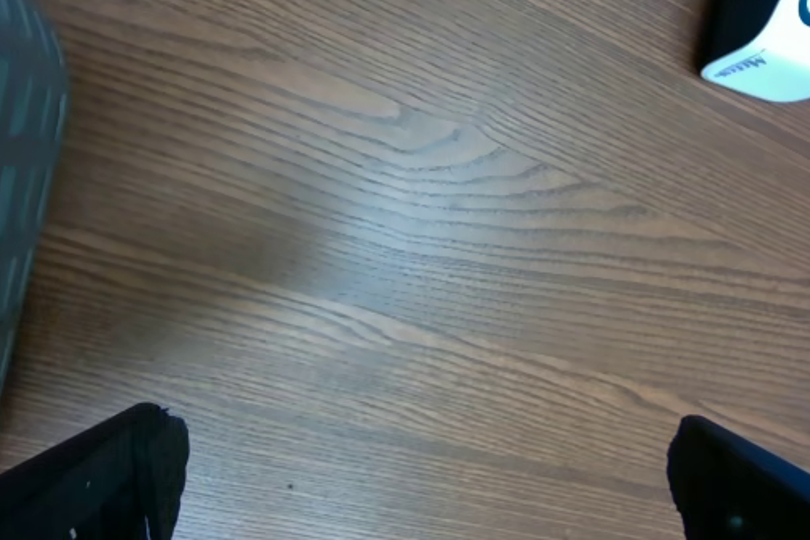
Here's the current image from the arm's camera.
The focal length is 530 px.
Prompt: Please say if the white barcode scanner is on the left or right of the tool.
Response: right

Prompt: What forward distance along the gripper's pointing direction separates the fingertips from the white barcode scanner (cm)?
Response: 25.8

